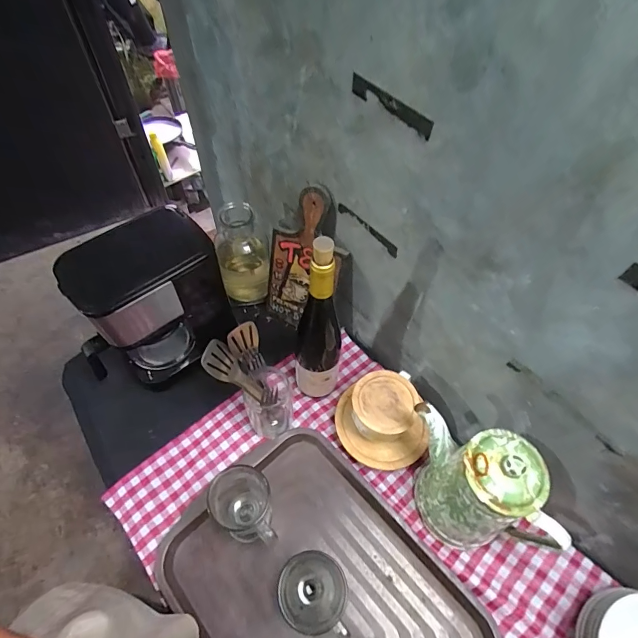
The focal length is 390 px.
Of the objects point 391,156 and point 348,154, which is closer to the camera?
point 391,156

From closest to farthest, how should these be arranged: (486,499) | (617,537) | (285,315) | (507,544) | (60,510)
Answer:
1. (486,499)
2. (617,537)
3. (507,544)
4. (285,315)
5. (60,510)

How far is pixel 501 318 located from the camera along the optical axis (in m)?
0.470

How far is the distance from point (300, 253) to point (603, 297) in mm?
433

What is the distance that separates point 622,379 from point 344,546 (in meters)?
0.421

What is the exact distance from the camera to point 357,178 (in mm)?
531

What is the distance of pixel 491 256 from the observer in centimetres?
42.8

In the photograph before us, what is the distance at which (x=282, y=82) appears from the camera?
571mm

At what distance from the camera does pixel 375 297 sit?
661mm

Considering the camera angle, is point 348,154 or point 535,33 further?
point 348,154

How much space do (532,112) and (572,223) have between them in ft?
0.330

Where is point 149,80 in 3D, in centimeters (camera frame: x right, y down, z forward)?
(-83.0, -116.7, 193.6)

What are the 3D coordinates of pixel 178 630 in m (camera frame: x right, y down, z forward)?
(-0.138, 0.306, 0.387)

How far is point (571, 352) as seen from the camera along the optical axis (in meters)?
0.416

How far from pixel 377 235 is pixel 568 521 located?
491 millimetres

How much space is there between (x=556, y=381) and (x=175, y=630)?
0.478 meters

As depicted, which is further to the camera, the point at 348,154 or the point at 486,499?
the point at 348,154

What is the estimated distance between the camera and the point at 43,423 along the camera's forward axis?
1.247 meters

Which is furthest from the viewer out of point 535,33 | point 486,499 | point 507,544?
point 507,544

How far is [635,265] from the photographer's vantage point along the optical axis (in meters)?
0.325

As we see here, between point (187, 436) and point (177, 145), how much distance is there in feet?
4.907

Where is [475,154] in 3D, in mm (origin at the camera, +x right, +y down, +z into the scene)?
(151, -159, 381)

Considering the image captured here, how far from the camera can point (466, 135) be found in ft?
1.247
